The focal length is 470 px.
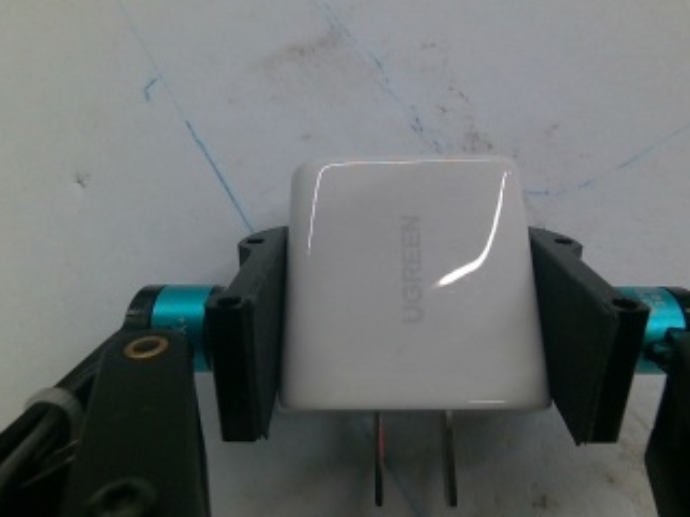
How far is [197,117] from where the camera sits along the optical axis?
0.442 feet

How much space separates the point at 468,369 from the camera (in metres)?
0.08

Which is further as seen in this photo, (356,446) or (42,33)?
(42,33)

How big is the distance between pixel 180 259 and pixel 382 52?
0.08 metres

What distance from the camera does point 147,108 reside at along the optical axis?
0.449 ft

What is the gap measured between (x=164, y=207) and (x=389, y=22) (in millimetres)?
87

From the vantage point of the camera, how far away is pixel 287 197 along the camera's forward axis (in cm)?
12.4

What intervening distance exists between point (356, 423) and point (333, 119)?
0.265 feet

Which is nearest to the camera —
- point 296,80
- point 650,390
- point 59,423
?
point 59,423

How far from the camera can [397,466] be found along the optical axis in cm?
9.9

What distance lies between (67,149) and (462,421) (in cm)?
12.7

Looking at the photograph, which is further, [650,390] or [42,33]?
[42,33]

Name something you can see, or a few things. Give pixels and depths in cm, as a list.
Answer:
- glossy white charger plug (406, 285): 8.2 cm

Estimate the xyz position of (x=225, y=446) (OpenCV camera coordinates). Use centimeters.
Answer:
(-2.6, 4.1, 10.2)

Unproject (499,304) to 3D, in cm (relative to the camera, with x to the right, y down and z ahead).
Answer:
(2.7, 0.8, 8.0)

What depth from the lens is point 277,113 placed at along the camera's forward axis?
0.438ft

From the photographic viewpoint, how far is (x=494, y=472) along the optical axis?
3.80 inches

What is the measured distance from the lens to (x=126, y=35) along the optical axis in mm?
148
